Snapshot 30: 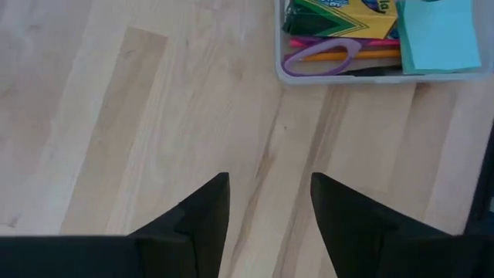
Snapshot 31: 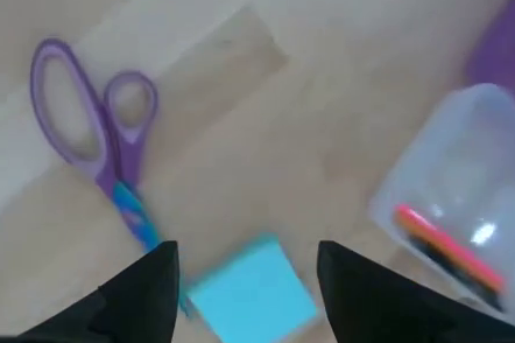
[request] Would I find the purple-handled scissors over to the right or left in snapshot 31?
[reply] Left
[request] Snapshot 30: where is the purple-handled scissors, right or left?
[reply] Right
